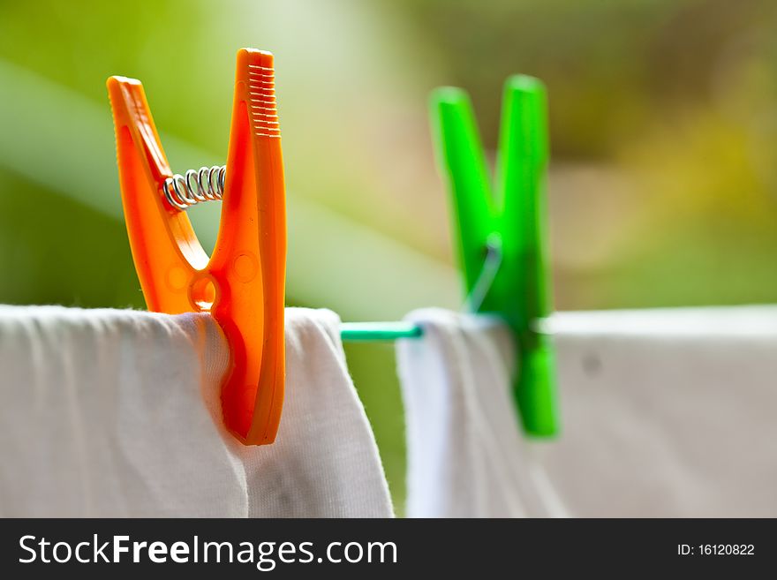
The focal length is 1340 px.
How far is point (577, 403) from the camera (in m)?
0.365
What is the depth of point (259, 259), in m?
0.250
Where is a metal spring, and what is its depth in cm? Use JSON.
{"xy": [195, 186], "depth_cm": 25.5}
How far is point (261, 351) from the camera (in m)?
0.250
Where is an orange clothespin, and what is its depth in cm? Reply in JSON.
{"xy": [237, 239], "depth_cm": 25.1}
